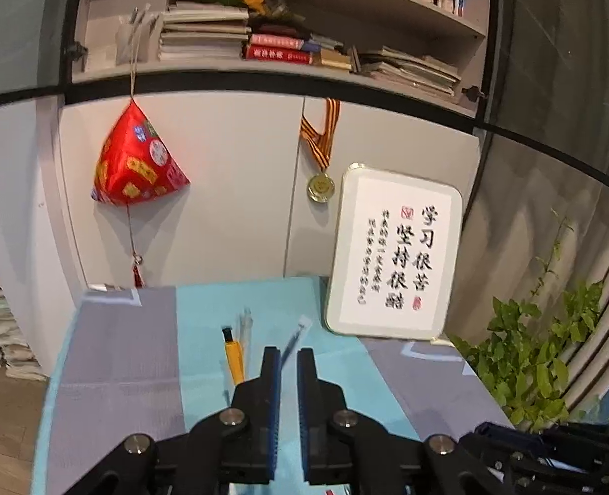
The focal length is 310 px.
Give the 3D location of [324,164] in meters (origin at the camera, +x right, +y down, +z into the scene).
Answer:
(0.043, -0.180, 0.649)

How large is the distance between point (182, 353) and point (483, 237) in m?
0.918

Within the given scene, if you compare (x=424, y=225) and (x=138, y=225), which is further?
(x=138, y=225)

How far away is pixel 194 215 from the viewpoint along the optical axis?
0.642 metres

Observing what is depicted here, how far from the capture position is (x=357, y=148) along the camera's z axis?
67.0 centimetres

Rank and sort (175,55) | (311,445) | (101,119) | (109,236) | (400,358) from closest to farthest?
1. (311,445)
2. (400,358)
3. (101,119)
4. (175,55)
5. (109,236)

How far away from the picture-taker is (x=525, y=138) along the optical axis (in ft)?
1.925

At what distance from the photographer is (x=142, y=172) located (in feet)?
1.480

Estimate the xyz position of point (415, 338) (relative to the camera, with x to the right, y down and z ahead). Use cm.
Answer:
(17.2, 13.6, 43.4)

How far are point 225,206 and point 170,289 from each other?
9.87 inches

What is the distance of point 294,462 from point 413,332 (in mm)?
266

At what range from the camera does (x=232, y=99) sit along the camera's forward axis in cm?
54.8

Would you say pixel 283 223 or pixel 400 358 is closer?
pixel 400 358

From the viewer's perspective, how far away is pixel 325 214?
73.4 cm

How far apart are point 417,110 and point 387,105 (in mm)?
88

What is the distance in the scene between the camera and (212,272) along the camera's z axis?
72.4 cm

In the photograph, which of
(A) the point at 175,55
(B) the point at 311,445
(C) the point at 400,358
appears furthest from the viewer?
(A) the point at 175,55

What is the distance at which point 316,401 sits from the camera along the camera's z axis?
0.276 ft

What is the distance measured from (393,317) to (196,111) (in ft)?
1.691

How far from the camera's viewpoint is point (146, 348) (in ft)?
1.148

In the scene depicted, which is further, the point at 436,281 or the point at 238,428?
the point at 436,281

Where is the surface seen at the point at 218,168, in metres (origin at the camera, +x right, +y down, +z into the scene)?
(-0.177, -0.167, 0.609)

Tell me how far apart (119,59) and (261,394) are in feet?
2.243
